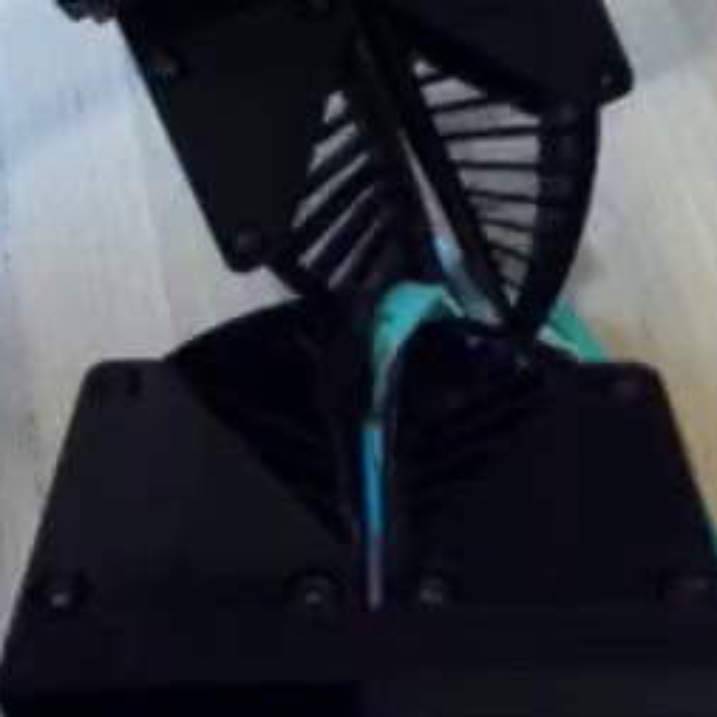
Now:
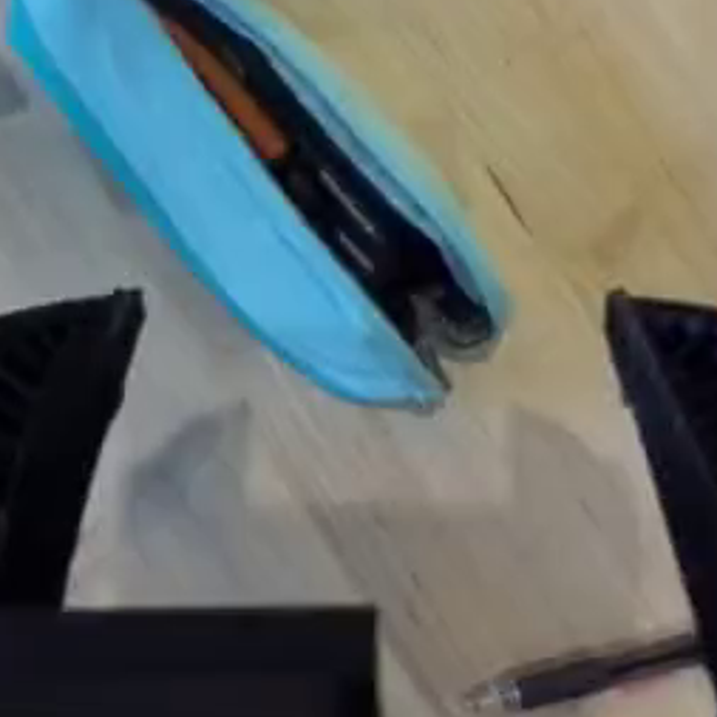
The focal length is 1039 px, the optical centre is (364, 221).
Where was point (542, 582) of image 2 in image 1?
out of view
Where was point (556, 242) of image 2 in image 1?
out of view
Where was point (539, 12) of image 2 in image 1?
out of view
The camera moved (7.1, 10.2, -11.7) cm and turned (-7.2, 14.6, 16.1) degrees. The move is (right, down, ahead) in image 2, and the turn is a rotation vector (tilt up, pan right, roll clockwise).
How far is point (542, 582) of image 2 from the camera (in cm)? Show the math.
Same point in image 1: out of view, so can't triangulate
Depth by eye: about 39.6 cm
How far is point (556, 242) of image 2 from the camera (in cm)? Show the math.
Same point in image 1: out of view, so can't triangulate
Depth by eye: about 42.4 cm
